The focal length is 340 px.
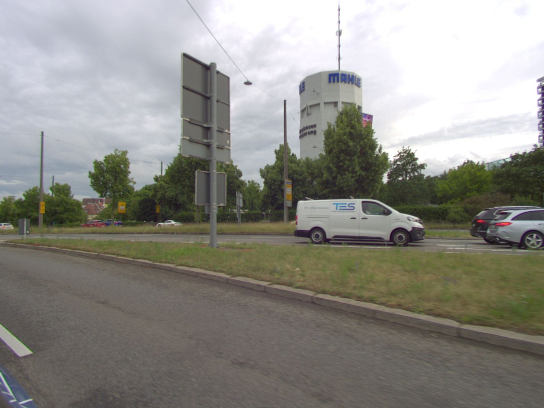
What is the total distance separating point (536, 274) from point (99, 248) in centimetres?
1190

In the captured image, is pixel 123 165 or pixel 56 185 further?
pixel 56 185

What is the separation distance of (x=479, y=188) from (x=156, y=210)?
62269 mm

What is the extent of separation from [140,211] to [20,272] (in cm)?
5523

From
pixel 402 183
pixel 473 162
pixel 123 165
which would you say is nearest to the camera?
pixel 123 165

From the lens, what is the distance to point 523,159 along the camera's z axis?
181ft

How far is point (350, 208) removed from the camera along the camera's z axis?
13834 millimetres

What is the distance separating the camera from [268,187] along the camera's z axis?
53.1 metres

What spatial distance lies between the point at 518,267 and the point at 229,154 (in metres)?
8.11

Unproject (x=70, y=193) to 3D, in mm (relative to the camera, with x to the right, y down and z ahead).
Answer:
(-42666, -2236, 71252)

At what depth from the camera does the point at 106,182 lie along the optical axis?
1365 inches

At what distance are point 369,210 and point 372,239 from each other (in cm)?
180

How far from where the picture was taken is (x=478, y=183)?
64848mm

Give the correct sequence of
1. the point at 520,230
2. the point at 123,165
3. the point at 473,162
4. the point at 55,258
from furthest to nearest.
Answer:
the point at 473,162, the point at 123,165, the point at 520,230, the point at 55,258

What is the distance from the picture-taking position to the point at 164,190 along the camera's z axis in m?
56.5

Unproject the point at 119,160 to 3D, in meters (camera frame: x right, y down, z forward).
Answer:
(-15.95, -4.40, 35.22)

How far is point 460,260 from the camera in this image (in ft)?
22.6

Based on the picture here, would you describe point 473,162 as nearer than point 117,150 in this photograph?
No

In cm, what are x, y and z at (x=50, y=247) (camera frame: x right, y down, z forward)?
(-852, 161, 1296)

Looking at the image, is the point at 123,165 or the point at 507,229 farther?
the point at 123,165

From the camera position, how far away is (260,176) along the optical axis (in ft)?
178

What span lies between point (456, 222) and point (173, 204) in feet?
144

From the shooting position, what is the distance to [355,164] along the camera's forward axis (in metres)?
25.6
